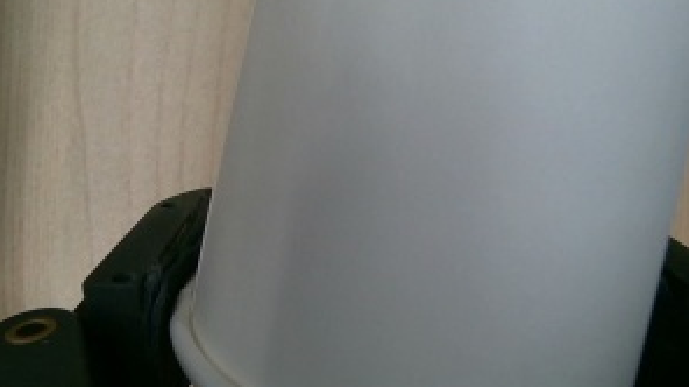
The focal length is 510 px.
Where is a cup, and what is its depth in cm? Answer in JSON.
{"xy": [443, 192], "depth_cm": 4.8}
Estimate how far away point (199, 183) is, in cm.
14.2
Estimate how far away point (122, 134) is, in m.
0.14
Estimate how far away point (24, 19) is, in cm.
13.7
